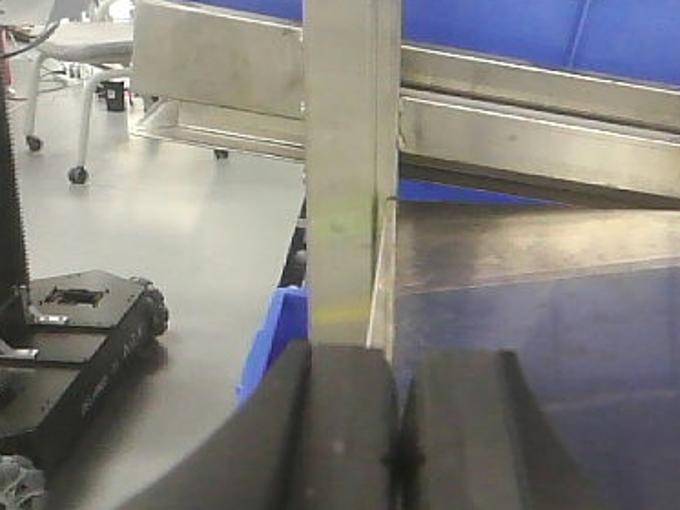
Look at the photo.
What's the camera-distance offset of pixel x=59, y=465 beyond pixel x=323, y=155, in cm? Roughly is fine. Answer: 100
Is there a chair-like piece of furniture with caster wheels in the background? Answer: Yes, there is one with caster wheels at the upper left.
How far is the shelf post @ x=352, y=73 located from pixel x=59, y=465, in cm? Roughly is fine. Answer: 123
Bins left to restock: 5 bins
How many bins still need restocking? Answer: There are 5 bins left to restock.
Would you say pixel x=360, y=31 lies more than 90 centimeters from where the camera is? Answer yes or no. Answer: no
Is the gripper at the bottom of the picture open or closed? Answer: It looks closed
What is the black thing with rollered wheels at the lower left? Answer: A wheeled robot base
